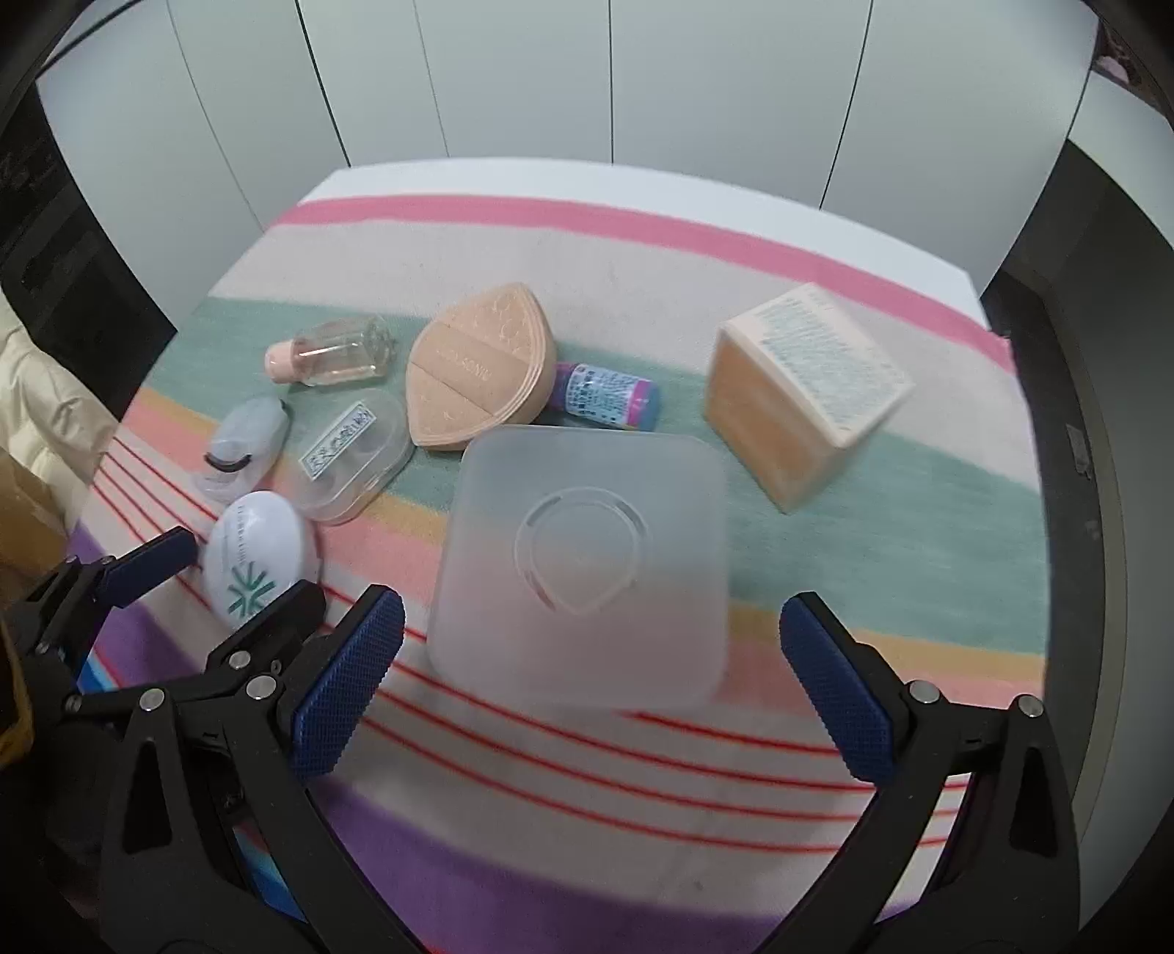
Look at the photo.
A grasp on the frosted square plastic container @ 580,588 requires a jaw opening of about 0.078 metres.
